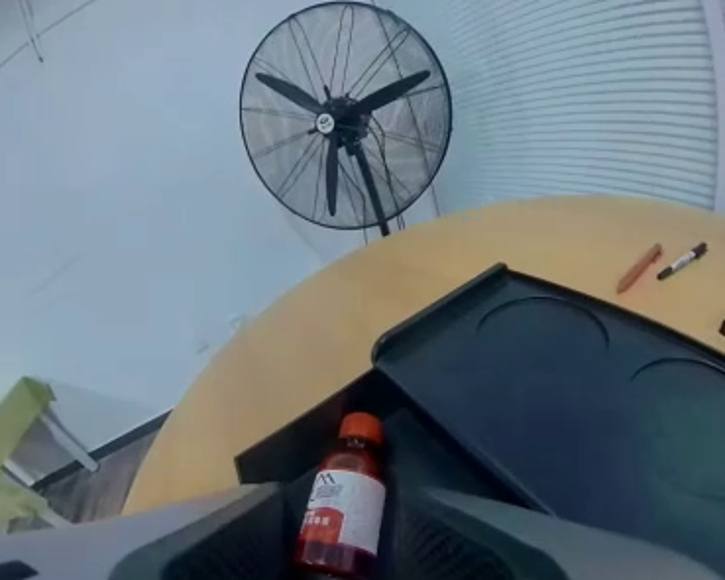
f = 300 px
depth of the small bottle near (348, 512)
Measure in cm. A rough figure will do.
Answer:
Roughly 13 cm from the viewpoint.
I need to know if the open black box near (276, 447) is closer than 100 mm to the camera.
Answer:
Nope.
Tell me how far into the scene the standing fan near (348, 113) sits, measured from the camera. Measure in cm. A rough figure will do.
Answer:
Close to 95 cm.
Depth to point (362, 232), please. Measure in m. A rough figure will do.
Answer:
Roughly 1.49 m.
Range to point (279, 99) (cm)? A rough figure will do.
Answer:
About 97 cm from the camera.
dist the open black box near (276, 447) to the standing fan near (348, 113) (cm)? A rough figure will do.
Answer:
They're about 104 cm apart.
